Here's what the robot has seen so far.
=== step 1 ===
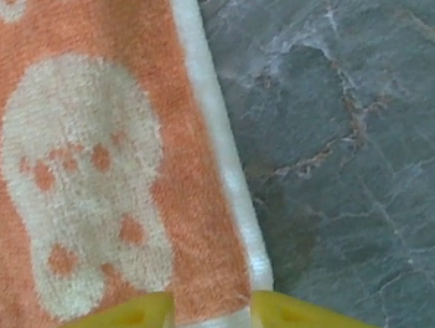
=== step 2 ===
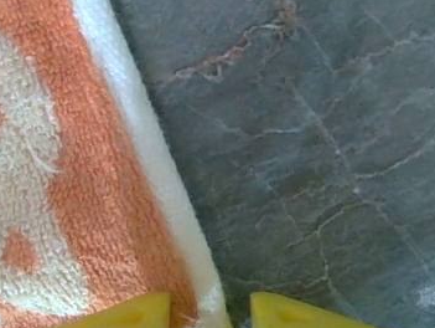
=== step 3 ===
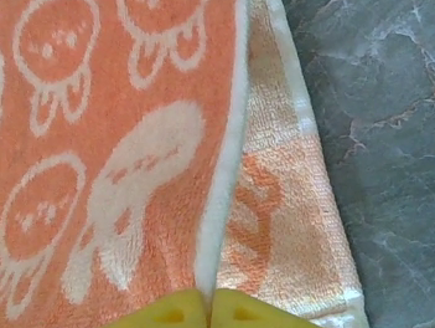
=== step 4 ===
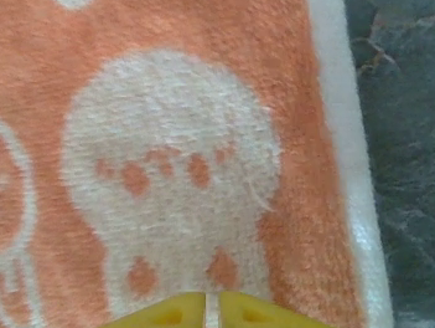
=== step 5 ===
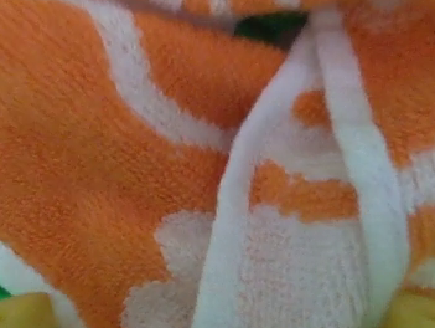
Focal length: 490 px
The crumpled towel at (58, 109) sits 0.085m from the camera.
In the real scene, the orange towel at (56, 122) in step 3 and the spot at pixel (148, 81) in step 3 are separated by 0.049m, point to point.
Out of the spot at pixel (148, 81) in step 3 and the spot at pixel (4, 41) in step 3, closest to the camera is the spot at pixel (148, 81) in step 3.
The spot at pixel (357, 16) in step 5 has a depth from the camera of 0.086m.
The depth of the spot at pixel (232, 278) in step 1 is 0.123m.
